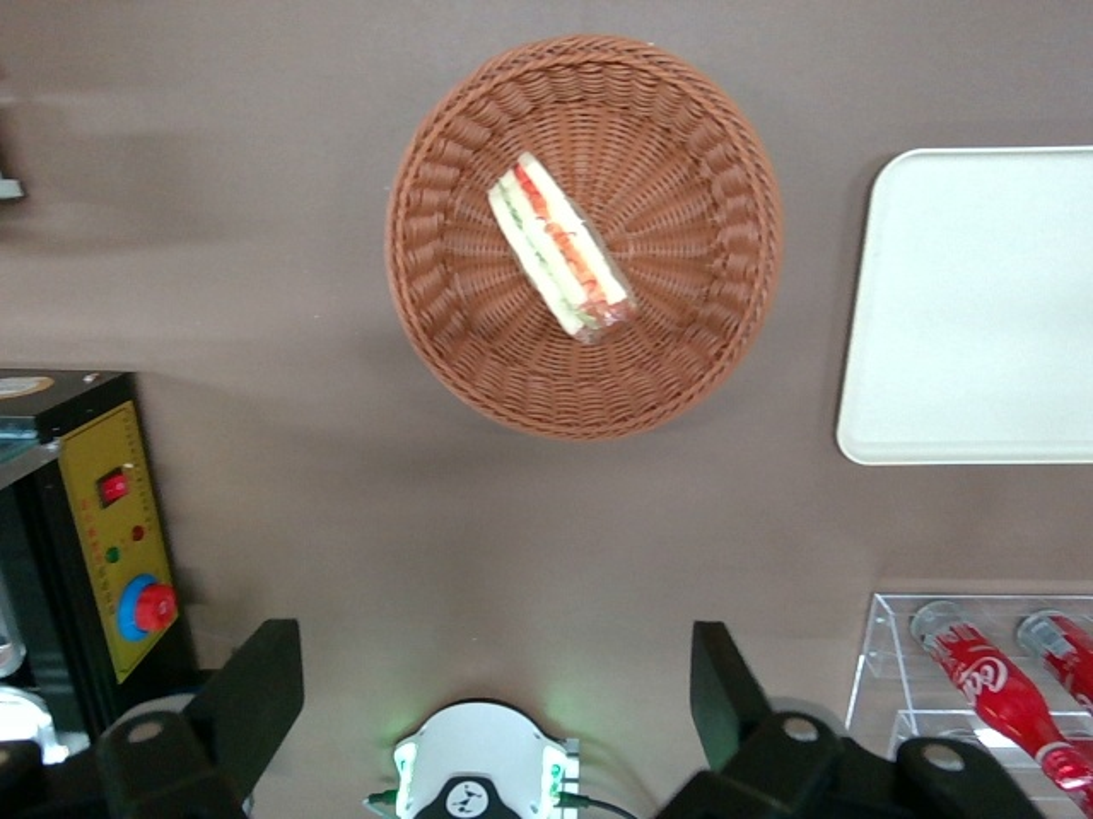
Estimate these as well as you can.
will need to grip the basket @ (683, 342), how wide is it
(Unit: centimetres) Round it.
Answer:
29 cm.
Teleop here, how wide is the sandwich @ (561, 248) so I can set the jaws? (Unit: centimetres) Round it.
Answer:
5 cm.
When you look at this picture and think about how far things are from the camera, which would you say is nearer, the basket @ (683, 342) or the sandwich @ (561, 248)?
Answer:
The sandwich.
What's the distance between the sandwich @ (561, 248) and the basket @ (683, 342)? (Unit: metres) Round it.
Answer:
0.15 m.
